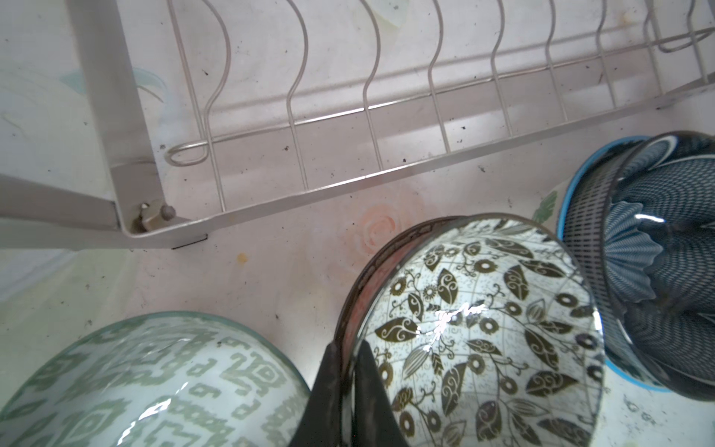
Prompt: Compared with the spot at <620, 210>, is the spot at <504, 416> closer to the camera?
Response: Yes.

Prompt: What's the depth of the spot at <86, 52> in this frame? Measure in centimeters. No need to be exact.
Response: About 9 cm.

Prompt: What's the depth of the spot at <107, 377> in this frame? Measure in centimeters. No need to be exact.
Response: About 11 cm.

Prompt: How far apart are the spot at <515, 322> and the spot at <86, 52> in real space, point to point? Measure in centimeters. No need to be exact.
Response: About 21 cm.

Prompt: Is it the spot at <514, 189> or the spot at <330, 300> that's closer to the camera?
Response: The spot at <330, 300>.

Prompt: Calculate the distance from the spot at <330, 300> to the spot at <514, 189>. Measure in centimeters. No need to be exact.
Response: About 15 cm.

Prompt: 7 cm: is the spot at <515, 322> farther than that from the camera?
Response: Yes.

